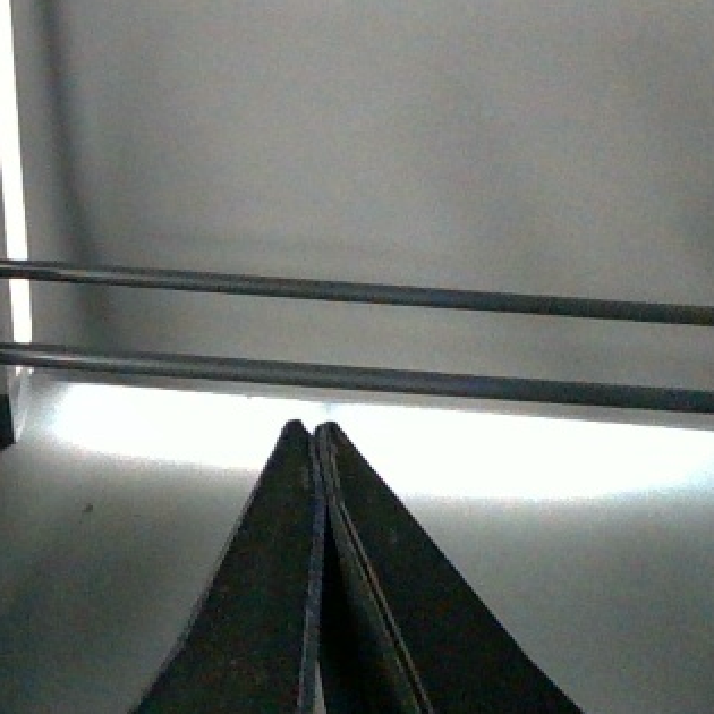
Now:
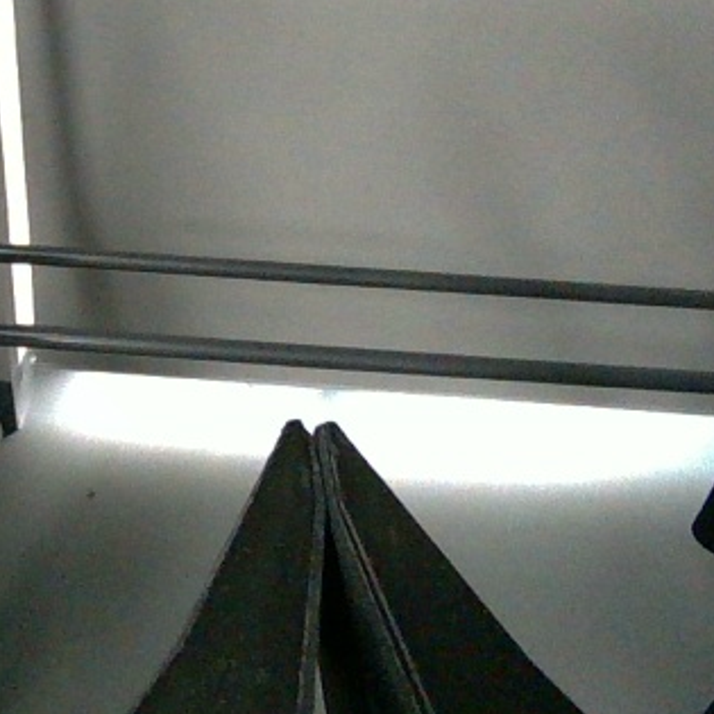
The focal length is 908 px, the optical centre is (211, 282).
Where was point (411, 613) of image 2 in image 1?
on the gripper
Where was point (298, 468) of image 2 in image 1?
on the gripper
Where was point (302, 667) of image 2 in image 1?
on the gripper
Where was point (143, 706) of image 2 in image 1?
on the gripper
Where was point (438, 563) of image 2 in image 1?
on the gripper
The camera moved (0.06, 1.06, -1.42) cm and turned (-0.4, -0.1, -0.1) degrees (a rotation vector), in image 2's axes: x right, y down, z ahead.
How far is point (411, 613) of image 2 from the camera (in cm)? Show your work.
In image 1: it moves with the camera, so can't triangulate
Depth by eye ≈ 7.0 cm
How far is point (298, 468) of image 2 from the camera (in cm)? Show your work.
In image 1: it moves with the camera, so can't triangulate
Depth by eye ≈ 8.8 cm
